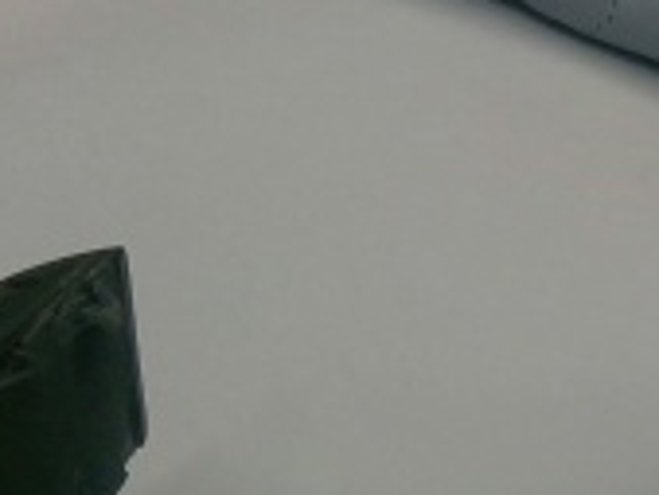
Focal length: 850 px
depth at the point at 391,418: 7.2in.
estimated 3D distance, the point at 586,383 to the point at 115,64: 7.8in.
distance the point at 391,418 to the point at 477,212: 3.1in.
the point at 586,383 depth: 7.4in.
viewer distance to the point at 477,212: 9.4in.
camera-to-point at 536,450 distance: 6.9in.
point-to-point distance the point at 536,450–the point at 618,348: 1.5in.
